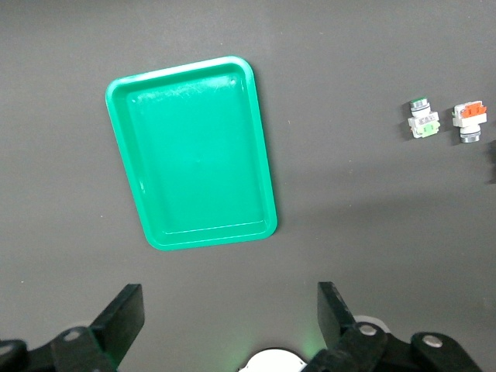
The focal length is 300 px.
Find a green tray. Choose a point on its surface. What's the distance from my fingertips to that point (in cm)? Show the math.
Where the fingertips would meet: pixel (231, 302), depth ≈ 16.4 cm
Green tray: pixel (187, 123), depth ≈ 55.3 cm
Forward = object depth - fingertip depth = 55.3 - 16.4 = 38.9 cm
Right of the fingertips ≈ -10.6 cm
Down from the fingertips ≈ -18.3 cm
Total distance = sqrt(forward^2 + right^2 + down^2) = sqrt(38.9^2 + (-10.6)^2 + (-18.3)^2) = 44.3 cm
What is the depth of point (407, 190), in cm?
55.6
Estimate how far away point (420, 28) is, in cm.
47.8
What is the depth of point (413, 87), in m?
0.50
